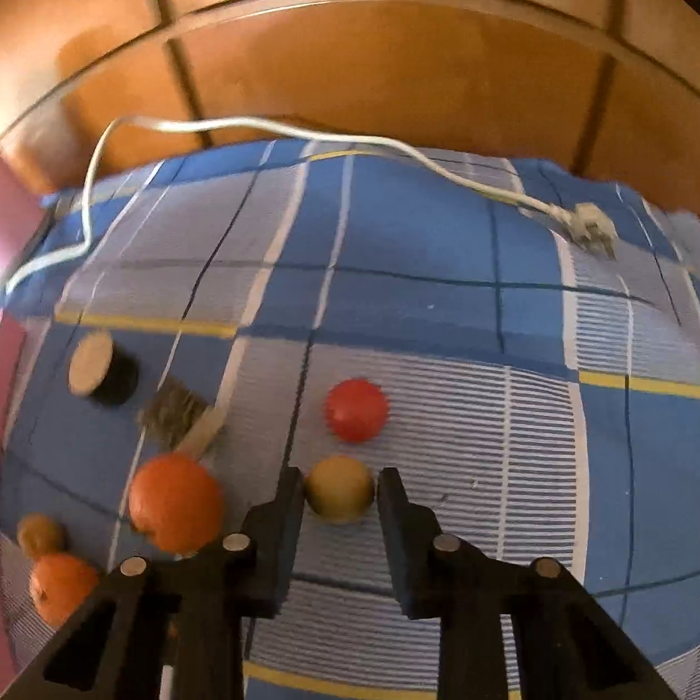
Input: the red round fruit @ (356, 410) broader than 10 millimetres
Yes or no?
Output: yes
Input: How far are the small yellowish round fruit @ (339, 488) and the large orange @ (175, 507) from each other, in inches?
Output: ~2.3 inches
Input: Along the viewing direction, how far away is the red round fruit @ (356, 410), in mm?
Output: ~131 millimetres
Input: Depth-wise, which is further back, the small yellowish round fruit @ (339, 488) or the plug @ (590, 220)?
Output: the plug
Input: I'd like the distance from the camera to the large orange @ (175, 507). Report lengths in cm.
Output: ~10.5 centimetres
